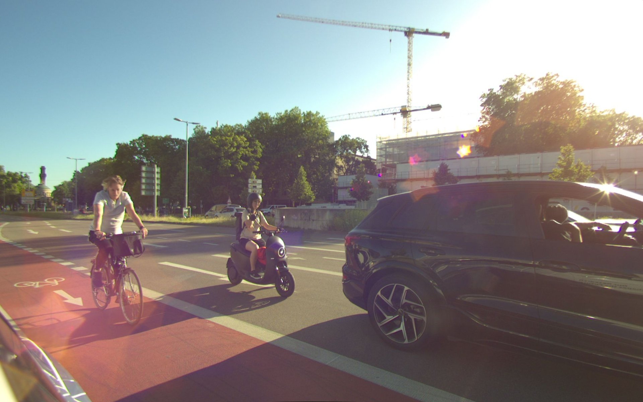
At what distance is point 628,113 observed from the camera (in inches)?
2155

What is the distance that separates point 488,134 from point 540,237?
63919 millimetres

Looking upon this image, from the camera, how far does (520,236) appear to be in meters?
2.74

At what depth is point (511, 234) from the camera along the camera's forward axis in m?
2.69

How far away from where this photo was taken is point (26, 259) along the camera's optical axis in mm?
9615

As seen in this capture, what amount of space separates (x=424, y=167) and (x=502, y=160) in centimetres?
1057

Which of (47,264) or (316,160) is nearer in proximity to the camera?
(47,264)

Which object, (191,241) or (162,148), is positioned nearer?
(191,241)

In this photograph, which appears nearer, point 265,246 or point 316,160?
point 265,246

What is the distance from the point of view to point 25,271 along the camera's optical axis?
25.5 feet

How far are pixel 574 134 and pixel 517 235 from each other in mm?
55707

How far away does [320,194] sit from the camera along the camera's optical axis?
7766 cm

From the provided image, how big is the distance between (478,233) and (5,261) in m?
12.0

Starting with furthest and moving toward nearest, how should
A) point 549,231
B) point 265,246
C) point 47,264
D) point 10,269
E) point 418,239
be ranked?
1. point 47,264
2. point 10,269
3. point 265,246
4. point 418,239
5. point 549,231

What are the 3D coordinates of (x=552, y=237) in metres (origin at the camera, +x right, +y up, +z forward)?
(1.86, -0.29, 2.63)

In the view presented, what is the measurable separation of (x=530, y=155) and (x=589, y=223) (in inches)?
1826

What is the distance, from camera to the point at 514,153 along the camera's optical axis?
53576mm

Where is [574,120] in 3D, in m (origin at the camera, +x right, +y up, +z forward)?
(34.98, 10.42, 45.37)

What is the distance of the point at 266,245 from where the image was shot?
5.21 m

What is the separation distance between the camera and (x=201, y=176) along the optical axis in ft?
200

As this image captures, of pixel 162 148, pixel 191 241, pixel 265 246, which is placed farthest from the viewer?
pixel 162 148

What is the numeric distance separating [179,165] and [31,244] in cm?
6390

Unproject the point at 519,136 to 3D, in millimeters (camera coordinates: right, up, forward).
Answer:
(30140, 9108, 49563)
